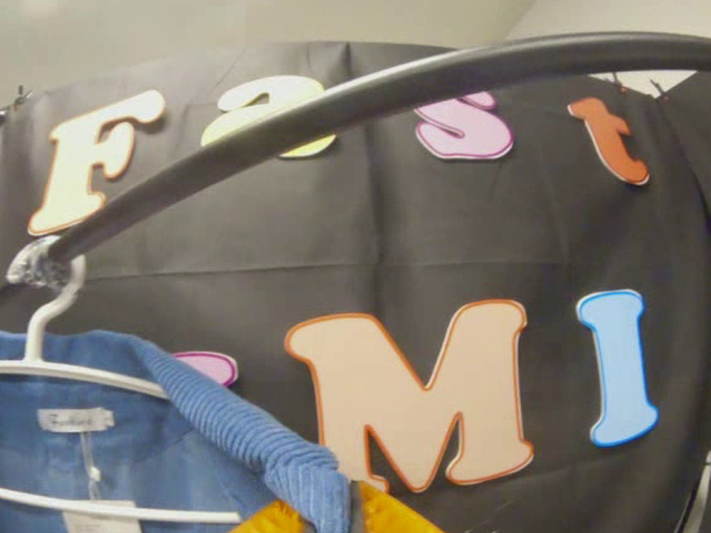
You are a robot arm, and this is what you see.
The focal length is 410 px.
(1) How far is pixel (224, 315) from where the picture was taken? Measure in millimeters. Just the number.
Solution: 499
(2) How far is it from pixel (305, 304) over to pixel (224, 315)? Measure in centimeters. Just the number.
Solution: 11.0
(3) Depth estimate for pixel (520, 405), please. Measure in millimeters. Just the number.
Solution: 496
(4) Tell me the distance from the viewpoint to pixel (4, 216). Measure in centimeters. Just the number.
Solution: 54.2
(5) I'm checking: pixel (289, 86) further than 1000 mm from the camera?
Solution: Nope.
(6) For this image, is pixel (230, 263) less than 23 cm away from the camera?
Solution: Nope.
